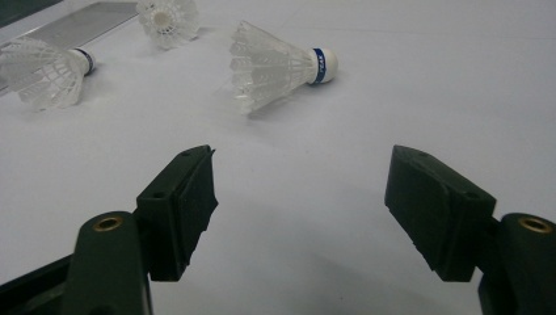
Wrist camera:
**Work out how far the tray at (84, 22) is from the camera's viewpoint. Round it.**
17 in

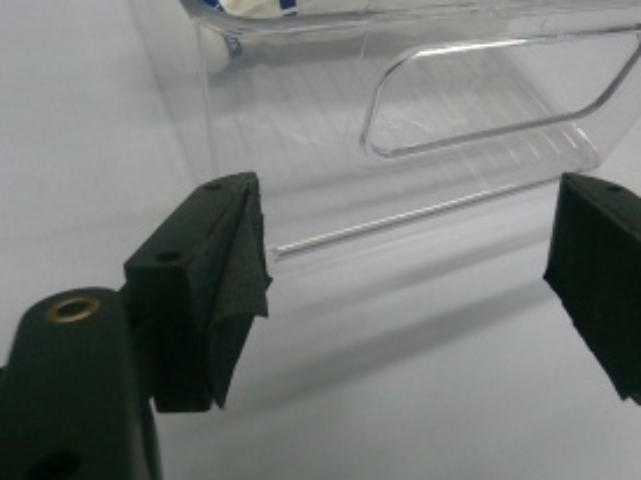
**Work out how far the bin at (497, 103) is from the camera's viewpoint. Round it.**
8 in

